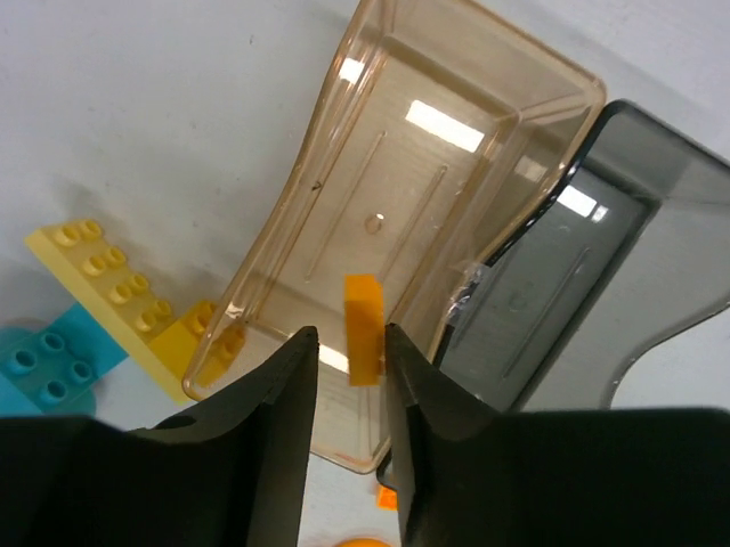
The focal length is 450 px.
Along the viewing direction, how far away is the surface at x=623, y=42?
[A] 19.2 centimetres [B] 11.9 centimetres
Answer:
[A]
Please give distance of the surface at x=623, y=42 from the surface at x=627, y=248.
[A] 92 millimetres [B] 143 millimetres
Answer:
[A]
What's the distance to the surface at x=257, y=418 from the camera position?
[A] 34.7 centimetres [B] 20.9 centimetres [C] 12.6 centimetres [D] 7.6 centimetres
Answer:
[D]
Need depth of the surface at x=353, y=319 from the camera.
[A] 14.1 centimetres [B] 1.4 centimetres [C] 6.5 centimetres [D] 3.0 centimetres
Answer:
[A]
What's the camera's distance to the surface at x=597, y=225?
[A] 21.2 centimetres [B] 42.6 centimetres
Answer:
[A]
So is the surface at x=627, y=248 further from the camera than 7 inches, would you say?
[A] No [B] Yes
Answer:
[B]
